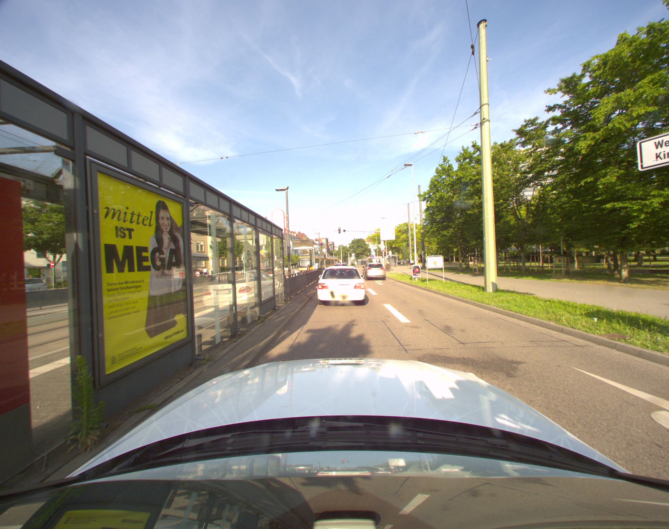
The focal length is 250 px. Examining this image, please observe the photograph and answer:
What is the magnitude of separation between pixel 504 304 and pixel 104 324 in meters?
9.28

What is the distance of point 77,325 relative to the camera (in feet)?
6.43

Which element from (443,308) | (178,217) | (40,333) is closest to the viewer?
(40,333)

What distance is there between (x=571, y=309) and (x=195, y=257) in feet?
28.7

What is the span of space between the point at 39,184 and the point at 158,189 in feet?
5.85

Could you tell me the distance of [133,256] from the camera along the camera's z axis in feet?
8.26

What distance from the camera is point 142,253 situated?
8.59 ft

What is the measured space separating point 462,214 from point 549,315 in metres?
23.8

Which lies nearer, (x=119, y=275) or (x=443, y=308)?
(x=119, y=275)

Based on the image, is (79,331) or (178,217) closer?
(79,331)

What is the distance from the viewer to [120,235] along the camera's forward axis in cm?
235

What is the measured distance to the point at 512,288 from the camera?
11208 millimetres

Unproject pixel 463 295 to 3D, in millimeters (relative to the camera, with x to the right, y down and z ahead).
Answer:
(5074, 1288, 10174)

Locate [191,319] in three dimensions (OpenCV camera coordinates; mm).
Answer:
(-1972, 739, 3343)

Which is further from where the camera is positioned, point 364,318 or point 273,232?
point 273,232

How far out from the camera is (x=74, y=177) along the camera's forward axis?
6.64 ft

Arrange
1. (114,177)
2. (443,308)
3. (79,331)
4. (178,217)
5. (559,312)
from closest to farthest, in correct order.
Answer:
(79,331) < (114,177) < (178,217) < (559,312) < (443,308)

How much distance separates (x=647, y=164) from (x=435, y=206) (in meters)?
20.6

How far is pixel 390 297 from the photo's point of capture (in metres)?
11.2

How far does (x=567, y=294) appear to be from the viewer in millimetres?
8774

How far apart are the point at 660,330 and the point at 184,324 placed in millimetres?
7945

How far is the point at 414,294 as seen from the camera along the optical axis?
39.0 ft

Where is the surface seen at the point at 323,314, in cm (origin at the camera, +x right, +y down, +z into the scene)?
(-50, 155, 767)
